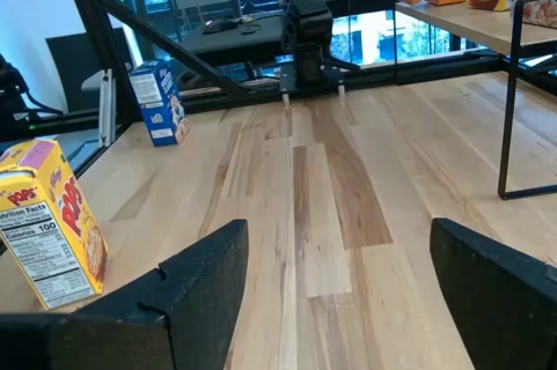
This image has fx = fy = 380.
Query: To get the blue cereal box at <153, 82> more centred, should the arm rotate the camera a bit left?
Result: Yes.
Query: If you kept only the pixel columns with index above width / 2, would the blue cereal box at <153, 82> still be visible?
Result: No.
